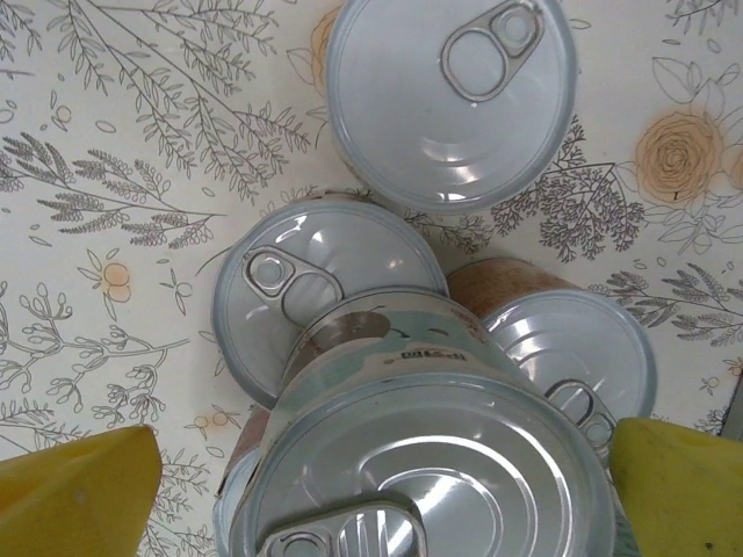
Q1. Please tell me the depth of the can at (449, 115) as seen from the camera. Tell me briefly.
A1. I'd estimate 13.2 centimeters.

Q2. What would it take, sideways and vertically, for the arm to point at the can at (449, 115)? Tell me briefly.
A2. Just 2.0 centimeters right and 5.7 centimeters up.

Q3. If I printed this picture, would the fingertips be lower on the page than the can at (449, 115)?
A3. Yes.

